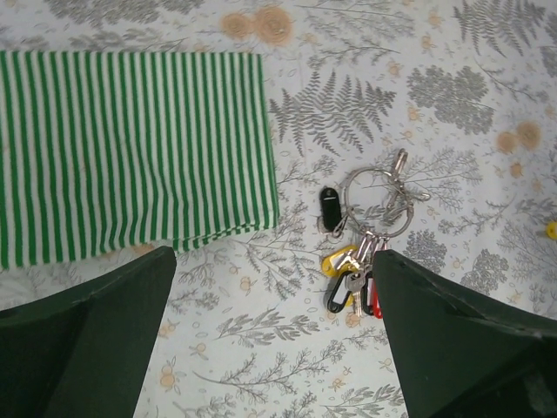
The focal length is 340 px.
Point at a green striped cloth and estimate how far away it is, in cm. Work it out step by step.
Position in the image: (130, 148)
Edges: (139, 52), (139, 242)
Apparent span = 242 - 52 = 190 px
Actual span ≈ 18.2 cm
Depth = focal length · actual span / apparent span = 340 · 18.2 / 190 = 32.6 cm
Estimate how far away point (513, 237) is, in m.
0.432
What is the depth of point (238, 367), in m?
0.337
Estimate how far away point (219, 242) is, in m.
0.343
